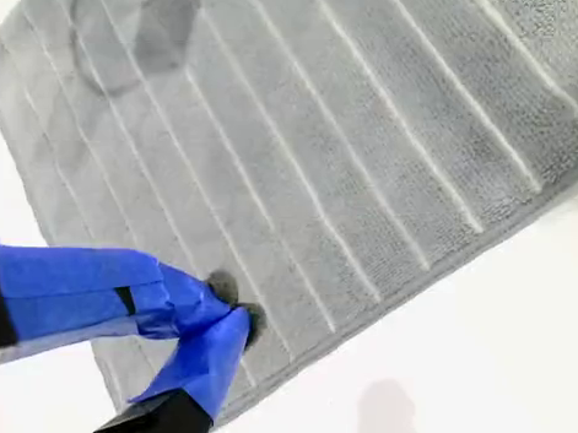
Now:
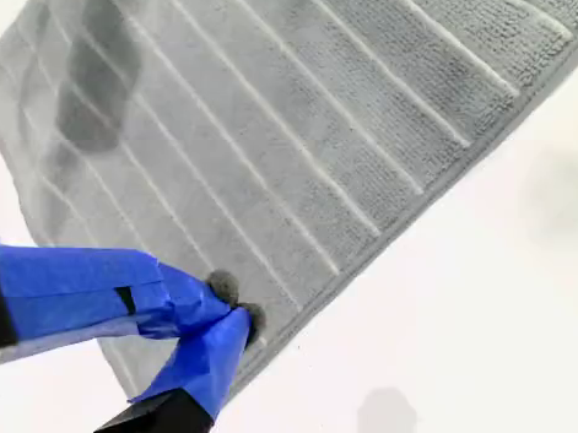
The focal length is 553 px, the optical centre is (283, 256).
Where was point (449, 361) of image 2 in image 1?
[451, 353]
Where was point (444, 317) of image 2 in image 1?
[447, 309]
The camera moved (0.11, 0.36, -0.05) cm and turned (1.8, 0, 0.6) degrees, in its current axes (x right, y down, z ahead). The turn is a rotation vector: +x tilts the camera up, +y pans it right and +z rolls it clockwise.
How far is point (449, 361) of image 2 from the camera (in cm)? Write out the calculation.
In image 1: (451, 353)
Lens distortion: small
Without the rotation = (451, 353) rotated by (-1.8, 0, -0.6) degrees = (453, 369)
Shift in y = 369 - 361 = 8 px, too small to triangulate
Depth by eye ~ 21.9 cm
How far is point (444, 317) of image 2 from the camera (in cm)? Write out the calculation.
In image 1: (447, 309)
Lens distortion: small
Without the rotation = (447, 309) rotated by (-1.8, 0, -0.6) degrees = (448, 325)
Shift in y = 325 - 317 = 8 px, too small to triangulate
Depth by eye ~ 22.1 cm
